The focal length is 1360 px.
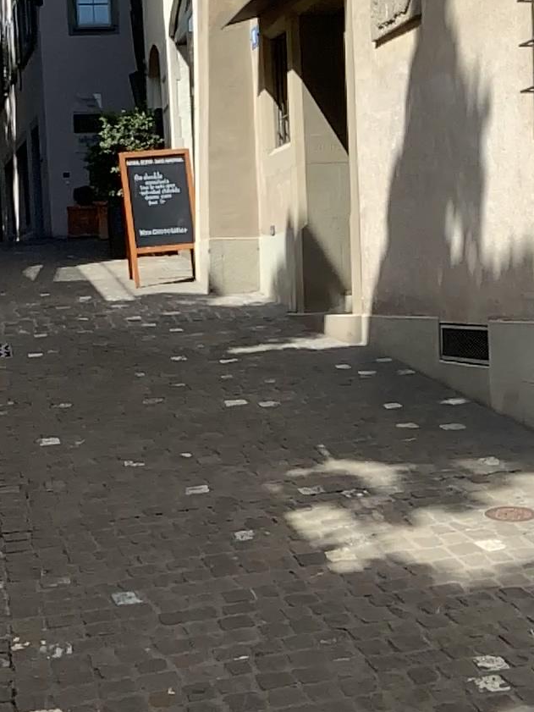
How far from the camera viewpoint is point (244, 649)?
3.75 meters

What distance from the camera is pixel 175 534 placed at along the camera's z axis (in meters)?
4.75

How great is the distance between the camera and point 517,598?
400cm

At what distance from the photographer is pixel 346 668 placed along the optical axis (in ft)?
11.8

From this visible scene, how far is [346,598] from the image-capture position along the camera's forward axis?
408 centimetres
